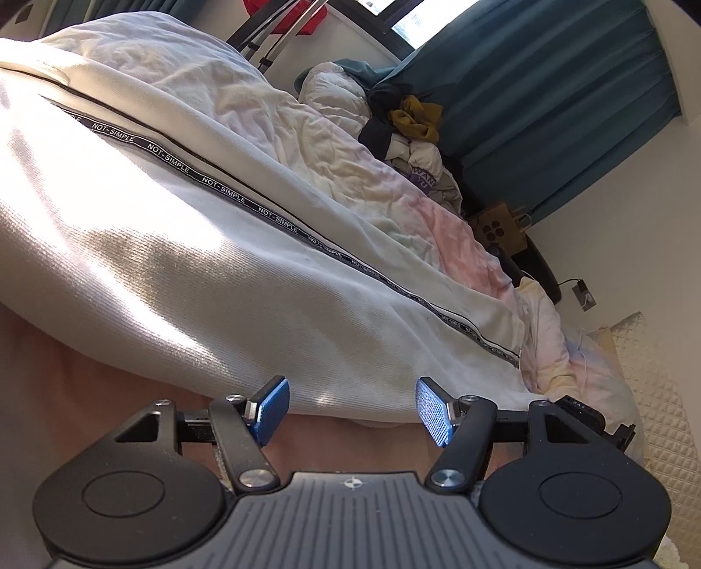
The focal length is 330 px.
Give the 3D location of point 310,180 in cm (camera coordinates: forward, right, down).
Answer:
(39.5, -5.5, -16.1)

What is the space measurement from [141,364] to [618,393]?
3.740 feet

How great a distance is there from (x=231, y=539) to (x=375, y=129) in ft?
3.895

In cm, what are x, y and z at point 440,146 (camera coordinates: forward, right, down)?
(153.0, 45.2, -83.8)

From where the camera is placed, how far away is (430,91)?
49.10 inches

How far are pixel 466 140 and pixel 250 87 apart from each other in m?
1.478

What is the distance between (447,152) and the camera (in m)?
1.557

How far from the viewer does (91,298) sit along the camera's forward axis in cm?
9.0

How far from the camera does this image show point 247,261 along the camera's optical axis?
0.160 metres

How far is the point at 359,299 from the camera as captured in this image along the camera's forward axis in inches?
9.22

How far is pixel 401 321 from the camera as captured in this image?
0.269m

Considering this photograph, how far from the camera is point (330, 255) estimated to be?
29.8 centimetres

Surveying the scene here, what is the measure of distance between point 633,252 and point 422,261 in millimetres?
1701

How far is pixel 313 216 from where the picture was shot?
30.7cm

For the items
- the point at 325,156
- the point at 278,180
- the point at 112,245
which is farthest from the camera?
the point at 325,156

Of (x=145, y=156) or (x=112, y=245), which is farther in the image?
(x=145, y=156)

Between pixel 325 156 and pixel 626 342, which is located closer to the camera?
pixel 325 156

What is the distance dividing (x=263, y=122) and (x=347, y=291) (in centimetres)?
29.0

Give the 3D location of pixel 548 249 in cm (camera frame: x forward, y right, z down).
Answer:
(179.5, 123.3, -36.3)

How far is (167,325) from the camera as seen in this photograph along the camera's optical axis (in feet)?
0.389

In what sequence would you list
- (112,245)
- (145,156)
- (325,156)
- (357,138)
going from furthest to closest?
(357,138) > (325,156) > (145,156) > (112,245)

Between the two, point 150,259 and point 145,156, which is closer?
point 150,259

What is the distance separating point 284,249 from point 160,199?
0.390 feet
